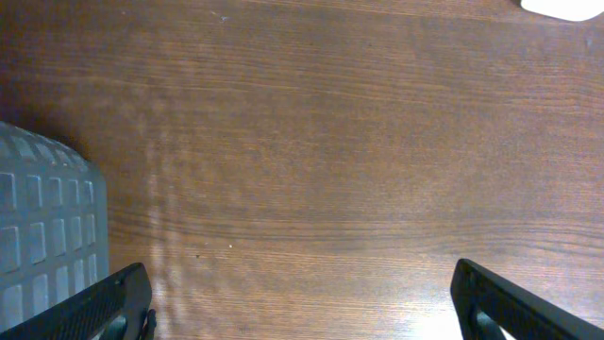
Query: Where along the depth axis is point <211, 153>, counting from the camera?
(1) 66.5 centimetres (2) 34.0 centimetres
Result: (2)
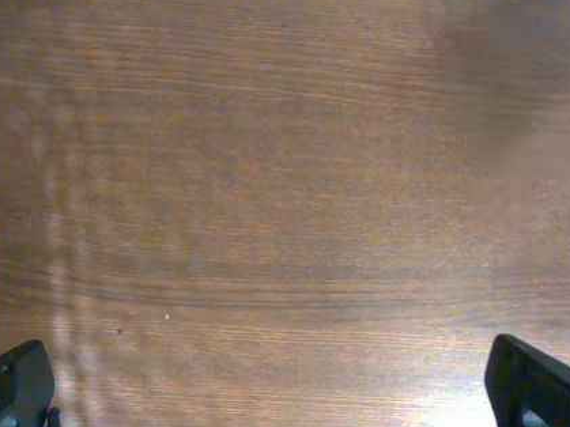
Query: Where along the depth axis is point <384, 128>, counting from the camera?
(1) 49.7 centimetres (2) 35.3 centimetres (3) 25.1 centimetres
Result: (2)
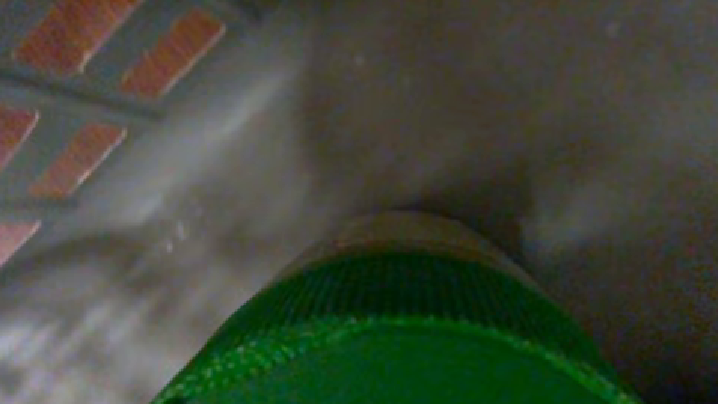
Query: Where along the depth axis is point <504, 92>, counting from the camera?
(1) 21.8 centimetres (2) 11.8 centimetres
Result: (2)
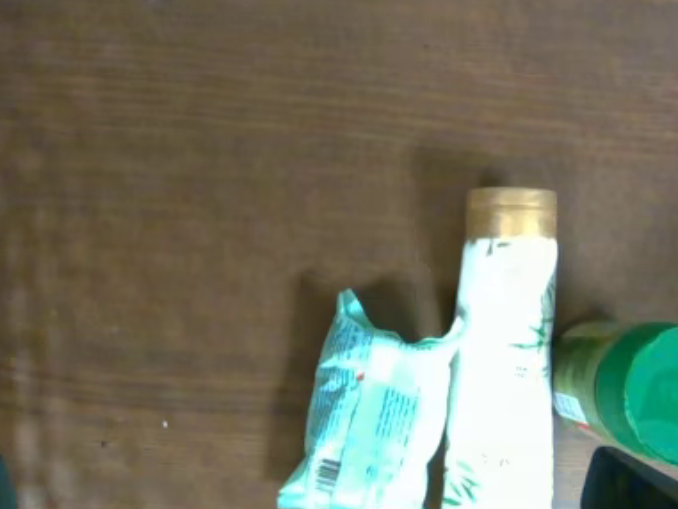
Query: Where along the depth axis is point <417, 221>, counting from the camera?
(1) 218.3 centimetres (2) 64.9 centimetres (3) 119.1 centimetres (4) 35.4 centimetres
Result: (4)
